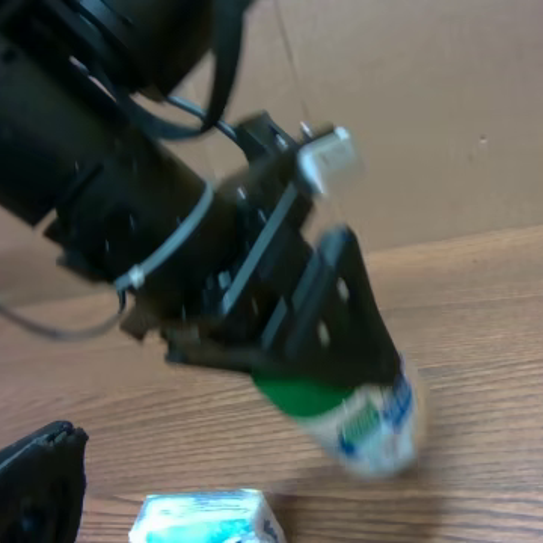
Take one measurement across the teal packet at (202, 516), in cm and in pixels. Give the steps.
Actual size ≈ 7.6 cm
Edges: (138, 516), (273, 516)
Apparent size = 273 - 138 = 135 px
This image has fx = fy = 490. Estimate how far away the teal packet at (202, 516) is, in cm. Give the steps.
Depth = focal length × actual size / apparent size = 490 × 7.6 / 135 = 27.6 cm
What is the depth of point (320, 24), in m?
0.54
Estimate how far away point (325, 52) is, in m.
0.55
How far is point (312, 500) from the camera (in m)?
0.31
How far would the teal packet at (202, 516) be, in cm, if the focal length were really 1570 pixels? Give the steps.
Depth = focal length × actual size / apparent size = 1570 × 7.6 / 135 = 88.4 cm
